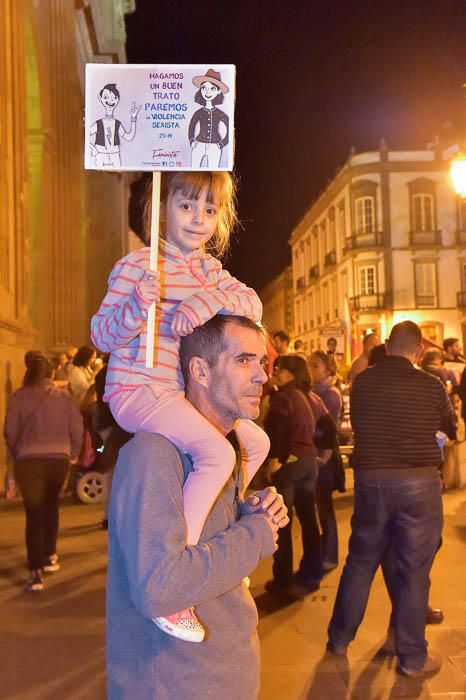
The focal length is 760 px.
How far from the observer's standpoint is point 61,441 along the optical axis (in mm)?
7027

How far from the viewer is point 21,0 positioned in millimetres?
14688

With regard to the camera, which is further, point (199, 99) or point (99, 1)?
point (99, 1)

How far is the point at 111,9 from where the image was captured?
135ft

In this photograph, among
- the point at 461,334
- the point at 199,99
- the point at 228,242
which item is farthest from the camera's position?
the point at 461,334

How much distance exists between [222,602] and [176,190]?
1391 mm

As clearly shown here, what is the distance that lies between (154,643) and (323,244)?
188 feet

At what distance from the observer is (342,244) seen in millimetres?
52469

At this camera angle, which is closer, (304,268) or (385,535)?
(385,535)

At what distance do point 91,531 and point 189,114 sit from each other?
7.26 metres

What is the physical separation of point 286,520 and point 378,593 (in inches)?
190

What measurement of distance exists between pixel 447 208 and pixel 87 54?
90.3 ft

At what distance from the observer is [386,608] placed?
615 centimetres

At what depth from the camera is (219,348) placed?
214 centimetres

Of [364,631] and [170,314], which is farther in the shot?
[364,631]

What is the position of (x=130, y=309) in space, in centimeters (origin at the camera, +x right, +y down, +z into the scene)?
(-33, -13, 246)

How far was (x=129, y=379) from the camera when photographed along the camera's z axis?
98.6 inches

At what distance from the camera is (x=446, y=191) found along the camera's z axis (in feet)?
163

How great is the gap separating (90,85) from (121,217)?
41.6 m

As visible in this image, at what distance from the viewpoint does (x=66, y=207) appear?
21281 millimetres

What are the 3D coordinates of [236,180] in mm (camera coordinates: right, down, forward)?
(14, -687, 3066)

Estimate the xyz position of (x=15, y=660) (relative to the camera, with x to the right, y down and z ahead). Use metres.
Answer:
(-1.43, 2.04, 4.97)

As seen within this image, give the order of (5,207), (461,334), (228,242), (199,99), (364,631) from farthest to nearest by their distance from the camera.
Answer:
1. (461,334)
2. (5,207)
3. (364,631)
4. (228,242)
5. (199,99)
